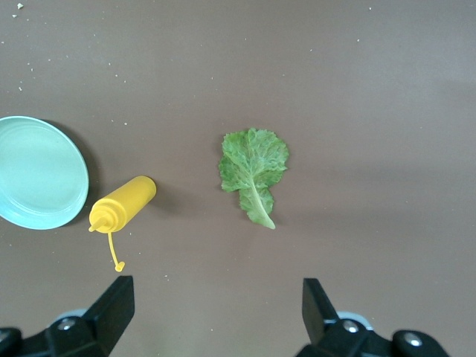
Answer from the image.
sideways move needed to align with the yellow squeeze bottle seen at (116, 208)?
Approximately 14.6cm to the left.
sideways move needed to align with the green lettuce leaf seen at (251, 166)?
Approximately 3.3cm to the right.
Forward distance along the gripper's pointing direction, fingertips to the yellow squeeze bottle seen at (116, 208)?
20.9cm along the approach axis.
To point my fingers straight at the green lettuce leaf seen at (251, 166), up or down in my image?
Shift up, then it points at the green lettuce leaf seen at (251, 166).
Going 70cm along the direction the fingers point: short of the green lettuce leaf seen at (251, 166) still? Write 1 for yes and 0 for no.
0
